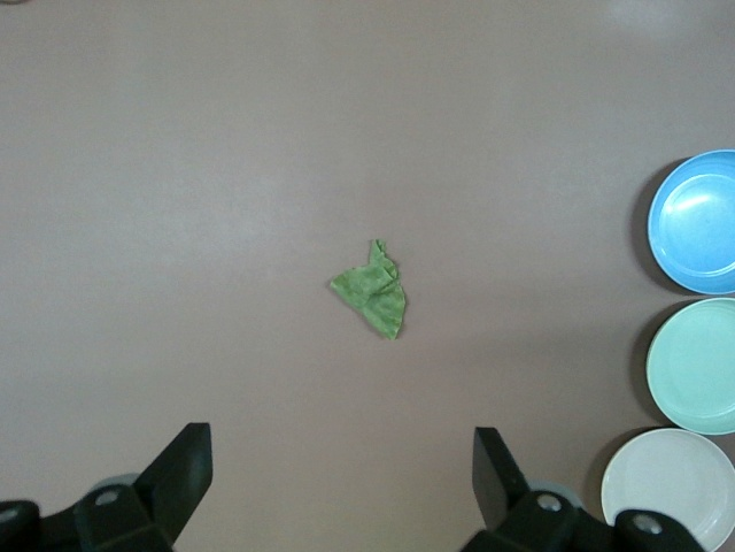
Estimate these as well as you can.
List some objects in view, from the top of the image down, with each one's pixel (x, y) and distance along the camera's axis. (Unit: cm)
blue bowl: [691, 221], 62.6 cm
green cloth: [374, 290], 63.5 cm
mint green bowl: [690, 367], 63.9 cm
white bowl: [682, 475], 64.8 cm

